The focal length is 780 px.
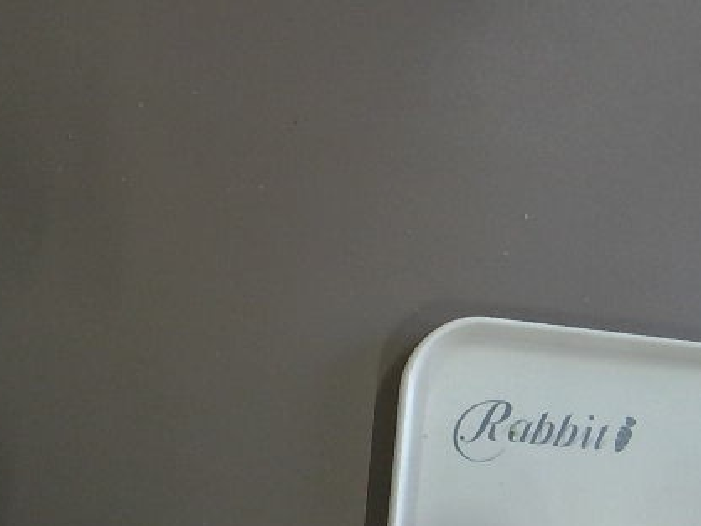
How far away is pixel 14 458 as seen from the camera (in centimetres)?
29.7

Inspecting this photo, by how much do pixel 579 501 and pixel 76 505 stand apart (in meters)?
0.220

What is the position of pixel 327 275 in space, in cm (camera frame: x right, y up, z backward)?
(-1.0, -0.5, -33.8)

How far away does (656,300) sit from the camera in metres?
0.378

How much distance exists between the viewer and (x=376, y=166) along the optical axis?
0.350 metres

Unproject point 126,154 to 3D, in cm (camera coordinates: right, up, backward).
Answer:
(-9.3, 4.5, -32.2)

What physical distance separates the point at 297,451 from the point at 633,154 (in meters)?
0.211

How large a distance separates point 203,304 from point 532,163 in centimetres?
16.4

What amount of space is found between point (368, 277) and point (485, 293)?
5.5 centimetres

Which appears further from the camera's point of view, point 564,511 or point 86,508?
point 564,511

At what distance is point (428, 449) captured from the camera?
0.339 metres

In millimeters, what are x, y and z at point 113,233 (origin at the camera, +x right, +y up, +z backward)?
(-98, 12, -317)

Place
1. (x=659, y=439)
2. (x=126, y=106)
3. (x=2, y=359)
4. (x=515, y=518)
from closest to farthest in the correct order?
(x=2, y=359), (x=126, y=106), (x=515, y=518), (x=659, y=439)

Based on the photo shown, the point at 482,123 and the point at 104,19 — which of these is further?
the point at 482,123

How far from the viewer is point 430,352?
1.110ft

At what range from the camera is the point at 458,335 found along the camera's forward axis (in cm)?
34.3

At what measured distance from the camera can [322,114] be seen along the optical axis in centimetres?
34.6

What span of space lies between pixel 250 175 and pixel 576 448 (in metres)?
0.191

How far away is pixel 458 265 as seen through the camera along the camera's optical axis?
1.163 feet

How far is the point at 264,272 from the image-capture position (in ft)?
1.087

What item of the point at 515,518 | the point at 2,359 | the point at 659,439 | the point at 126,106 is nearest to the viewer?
the point at 2,359

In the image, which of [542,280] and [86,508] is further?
[542,280]

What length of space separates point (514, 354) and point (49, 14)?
0.246 meters
